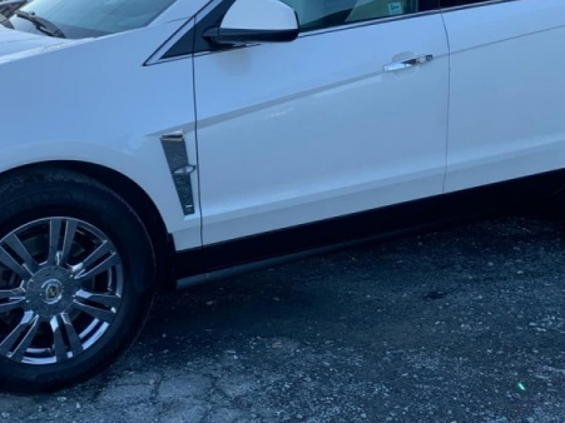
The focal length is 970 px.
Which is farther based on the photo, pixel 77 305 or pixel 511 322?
pixel 511 322

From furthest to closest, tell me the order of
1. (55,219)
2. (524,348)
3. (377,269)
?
1. (377,269)
2. (524,348)
3. (55,219)

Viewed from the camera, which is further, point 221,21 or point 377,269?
point 377,269

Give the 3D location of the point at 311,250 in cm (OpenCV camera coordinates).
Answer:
(12, 16, 401)

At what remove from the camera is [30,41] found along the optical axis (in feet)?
12.2

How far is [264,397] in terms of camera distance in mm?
3594

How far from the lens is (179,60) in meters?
3.57

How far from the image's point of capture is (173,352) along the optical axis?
3.95 meters

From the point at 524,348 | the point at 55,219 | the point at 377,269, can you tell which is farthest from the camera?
the point at 377,269

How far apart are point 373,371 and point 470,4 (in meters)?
1.63

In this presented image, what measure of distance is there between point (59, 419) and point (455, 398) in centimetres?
143

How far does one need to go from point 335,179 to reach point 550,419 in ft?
3.97

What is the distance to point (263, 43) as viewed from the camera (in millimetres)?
3650

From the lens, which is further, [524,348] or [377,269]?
[377,269]

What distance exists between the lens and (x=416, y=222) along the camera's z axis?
13.9ft

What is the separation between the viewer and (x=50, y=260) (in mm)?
3415

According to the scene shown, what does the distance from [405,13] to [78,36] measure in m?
1.35

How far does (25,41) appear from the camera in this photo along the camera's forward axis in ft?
12.3

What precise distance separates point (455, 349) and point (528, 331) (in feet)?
1.28

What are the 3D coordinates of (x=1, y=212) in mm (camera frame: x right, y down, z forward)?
(-954, 2, 3261)

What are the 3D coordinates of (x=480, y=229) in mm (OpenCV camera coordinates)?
(1107, 99, 5473)

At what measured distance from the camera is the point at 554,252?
5116 millimetres

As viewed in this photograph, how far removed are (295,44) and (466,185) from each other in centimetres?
107
